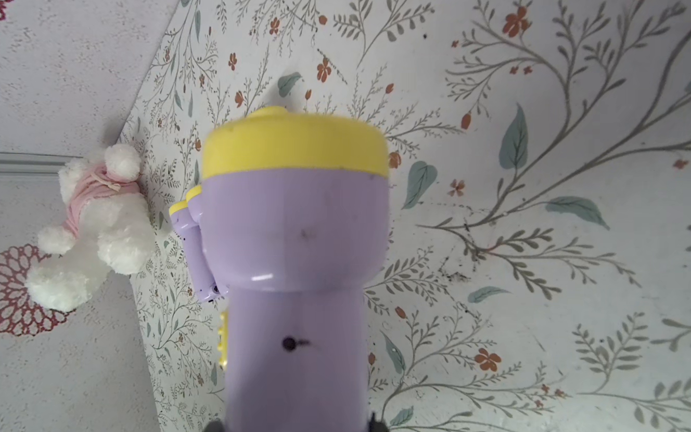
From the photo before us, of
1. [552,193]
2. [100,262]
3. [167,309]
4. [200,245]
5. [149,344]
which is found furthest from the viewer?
[149,344]

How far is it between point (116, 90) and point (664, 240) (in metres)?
0.719

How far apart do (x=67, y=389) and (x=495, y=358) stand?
754 mm

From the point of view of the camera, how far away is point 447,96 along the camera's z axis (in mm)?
240

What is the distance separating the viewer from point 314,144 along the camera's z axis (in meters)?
0.073

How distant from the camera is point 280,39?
13.19 inches

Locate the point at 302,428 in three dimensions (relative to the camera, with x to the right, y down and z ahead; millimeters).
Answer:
(-9, 42, 70)

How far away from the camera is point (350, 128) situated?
0.077 metres

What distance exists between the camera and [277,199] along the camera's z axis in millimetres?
71

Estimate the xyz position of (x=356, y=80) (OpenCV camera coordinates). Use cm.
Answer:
(0.6, -9.7, 28.4)

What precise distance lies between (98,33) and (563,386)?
0.653m

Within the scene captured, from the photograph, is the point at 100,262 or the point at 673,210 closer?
the point at 673,210

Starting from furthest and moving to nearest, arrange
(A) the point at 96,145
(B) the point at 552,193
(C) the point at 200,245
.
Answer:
(A) the point at 96,145 → (C) the point at 200,245 → (B) the point at 552,193

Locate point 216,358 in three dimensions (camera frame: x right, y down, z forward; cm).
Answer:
(-18.1, 18.6, 45.3)

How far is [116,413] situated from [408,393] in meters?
0.674

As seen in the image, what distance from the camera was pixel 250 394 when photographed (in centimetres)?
7.2

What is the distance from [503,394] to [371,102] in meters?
0.205

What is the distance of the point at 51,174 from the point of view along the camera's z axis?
68.7cm

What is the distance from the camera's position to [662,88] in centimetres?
18.0

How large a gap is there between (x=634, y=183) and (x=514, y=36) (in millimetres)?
94

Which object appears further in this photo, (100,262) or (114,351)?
(114,351)

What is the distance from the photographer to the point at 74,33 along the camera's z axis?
46.9 centimetres
